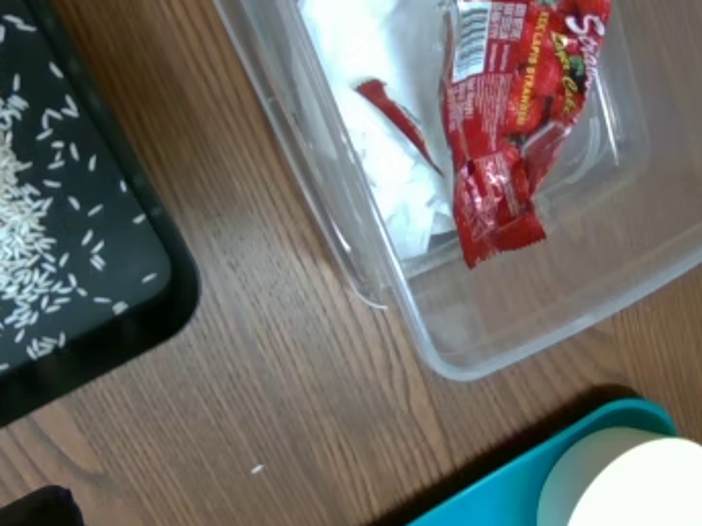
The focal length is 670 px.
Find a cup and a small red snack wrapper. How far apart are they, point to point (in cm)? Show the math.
Cup: at (631, 502), depth ≈ 38.0 cm
Small red snack wrapper: at (527, 31), depth ≈ 26.7 cm
Offset in the image plane ≈ 24.1 cm
Depth offset = 38.0 − 26.7 = 11.3 cm
Straight-line distance = √(offset in the image plane² + depth offset²) = √(24.1² + 11.3²) = 26.6 cm
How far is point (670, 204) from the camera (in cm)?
33.6
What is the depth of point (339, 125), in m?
0.253
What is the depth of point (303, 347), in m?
0.336
